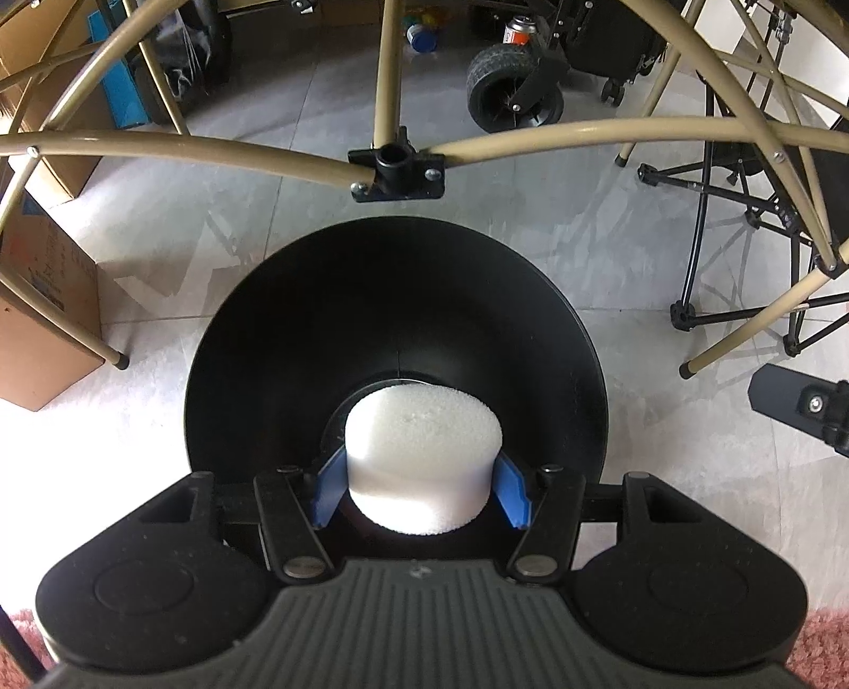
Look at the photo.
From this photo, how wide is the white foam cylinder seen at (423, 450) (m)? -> It measures about 0.048 m.
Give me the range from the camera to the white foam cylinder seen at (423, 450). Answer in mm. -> Close to 120 mm.
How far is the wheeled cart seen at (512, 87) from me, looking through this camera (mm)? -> The camera is 547 mm from the wheeled cart seen at (512, 87).
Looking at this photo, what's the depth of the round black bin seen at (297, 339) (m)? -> Around 0.260 m.
